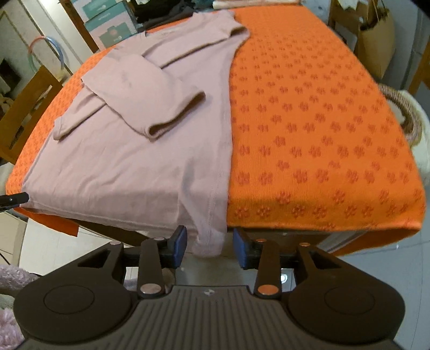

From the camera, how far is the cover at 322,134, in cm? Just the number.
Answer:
16.4
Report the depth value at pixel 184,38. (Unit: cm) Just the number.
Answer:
33.6
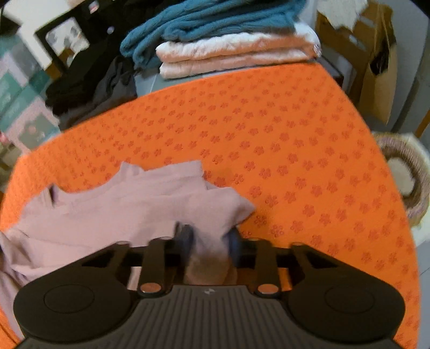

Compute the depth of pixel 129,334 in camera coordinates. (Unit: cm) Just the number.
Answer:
3.5
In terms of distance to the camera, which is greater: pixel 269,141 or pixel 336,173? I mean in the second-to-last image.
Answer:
pixel 269,141
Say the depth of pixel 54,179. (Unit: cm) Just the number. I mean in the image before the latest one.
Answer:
24.1
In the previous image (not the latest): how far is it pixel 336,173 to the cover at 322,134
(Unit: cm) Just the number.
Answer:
4.3
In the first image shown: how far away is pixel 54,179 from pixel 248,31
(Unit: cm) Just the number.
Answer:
41.7
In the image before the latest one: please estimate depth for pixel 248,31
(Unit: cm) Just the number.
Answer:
28.5
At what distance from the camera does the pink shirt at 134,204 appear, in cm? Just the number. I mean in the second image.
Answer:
17.9
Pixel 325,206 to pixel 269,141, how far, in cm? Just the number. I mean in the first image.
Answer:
7.7
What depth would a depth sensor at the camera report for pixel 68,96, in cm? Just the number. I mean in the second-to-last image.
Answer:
41.6
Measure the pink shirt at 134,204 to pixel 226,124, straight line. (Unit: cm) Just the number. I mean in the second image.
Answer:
14.2
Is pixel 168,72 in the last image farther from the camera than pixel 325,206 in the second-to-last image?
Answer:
Yes.
